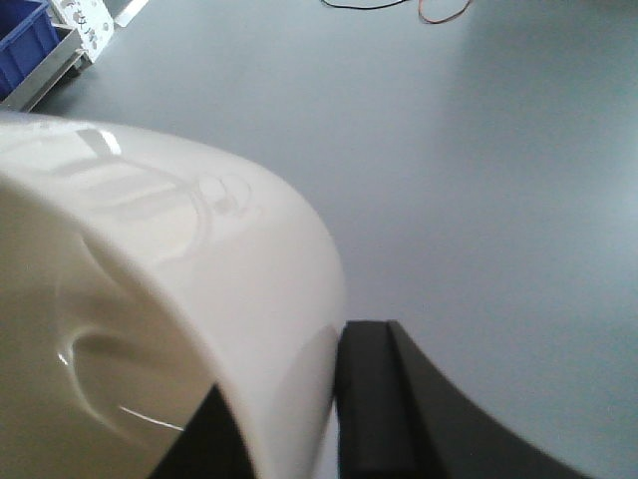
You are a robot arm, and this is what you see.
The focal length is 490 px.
pixel 610,136 camera distance = 1.43 m.
farther one between the blue crate at pixel 20,34 and pixel 568,170 = The blue crate at pixel 20,34.
pixel 339,399 compared to pixel 157,47, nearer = Pixel 339,399.
camera depth of pixel 254,372 = 0.08 m.
farther from viewpoint pixel 616,354 vs pixel 401,121 = Pixel 401,121.
straight-line distance pixel 401,121 to the blue crate at pixel 20,34 = 1.32 m.
